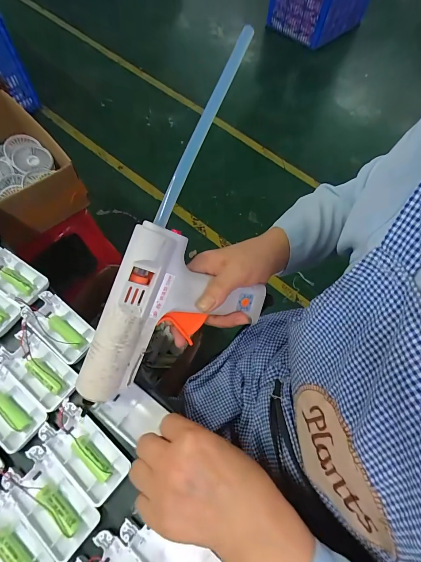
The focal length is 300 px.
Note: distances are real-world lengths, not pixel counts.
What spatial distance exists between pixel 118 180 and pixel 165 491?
1.35 m

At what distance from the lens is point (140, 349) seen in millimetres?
285

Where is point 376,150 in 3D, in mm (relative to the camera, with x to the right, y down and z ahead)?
(1129, -885, 2015)

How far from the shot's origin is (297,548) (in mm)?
204

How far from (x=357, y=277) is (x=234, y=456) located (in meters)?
0.18

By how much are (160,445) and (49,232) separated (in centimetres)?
70.1

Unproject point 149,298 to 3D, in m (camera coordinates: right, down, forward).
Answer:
(-0.056, 0.016, 0.272)

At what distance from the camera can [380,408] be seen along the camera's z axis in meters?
0.20

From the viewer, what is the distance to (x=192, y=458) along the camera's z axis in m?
0.23

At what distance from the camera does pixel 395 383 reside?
0.644 ft

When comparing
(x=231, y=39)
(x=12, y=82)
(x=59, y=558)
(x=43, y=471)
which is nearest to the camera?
(x=59, y=558)

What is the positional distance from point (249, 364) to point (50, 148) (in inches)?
28.34

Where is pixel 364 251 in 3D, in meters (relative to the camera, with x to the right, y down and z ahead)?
(0.151, -0.029, 0.290)

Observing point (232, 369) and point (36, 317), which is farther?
point (232, 369)

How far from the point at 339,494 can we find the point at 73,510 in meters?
0.24

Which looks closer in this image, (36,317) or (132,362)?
(132,362)

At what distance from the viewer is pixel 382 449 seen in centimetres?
20.5

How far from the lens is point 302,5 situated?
5.531 ft

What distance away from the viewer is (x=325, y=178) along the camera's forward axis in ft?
6.63

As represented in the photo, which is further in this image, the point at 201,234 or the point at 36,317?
the point at 201,234

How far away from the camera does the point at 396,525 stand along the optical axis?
0.20 m

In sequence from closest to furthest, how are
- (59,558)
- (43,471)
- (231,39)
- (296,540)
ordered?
(296,540) < (59,558) < (43,471) < (231,39)

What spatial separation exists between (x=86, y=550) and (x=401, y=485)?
0.891 feet
